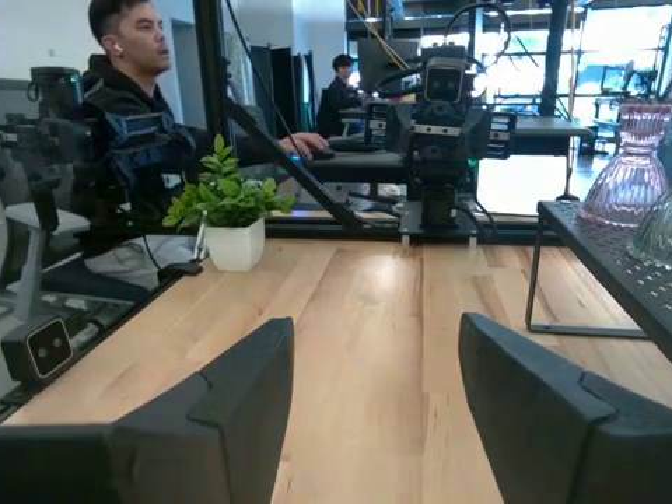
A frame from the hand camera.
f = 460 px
From where the picture was taken, the surface at (475, 90) is about 59 cm away.
Seen from the camera, the surface at (237, 249) lies at a depth of 64 cm.
The photo places the surface at (445, 128) at a depth of 56 cm.
The straight-line distance between the surface at (475, 90) and the surface at (266, 282) is 38 cm.
